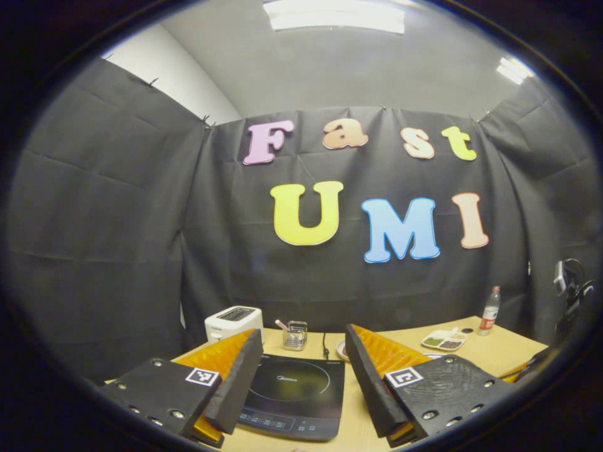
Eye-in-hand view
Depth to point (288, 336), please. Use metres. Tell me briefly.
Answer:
The depth of point (288, 336) is 0.666 m.
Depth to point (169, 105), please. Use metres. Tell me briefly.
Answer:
The depth of point (169, 105) is 0.914 m.
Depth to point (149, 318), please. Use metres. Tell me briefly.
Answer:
The depth of point (149, 318) is 0.625 m.
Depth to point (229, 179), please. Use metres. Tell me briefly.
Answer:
The depth of point (229, 179) is 1.086 m.
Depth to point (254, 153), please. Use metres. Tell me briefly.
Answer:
The depth of point (254, 153) is 1.117 m.
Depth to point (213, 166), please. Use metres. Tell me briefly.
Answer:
The depth of point (213, 166) is 1.139 m.
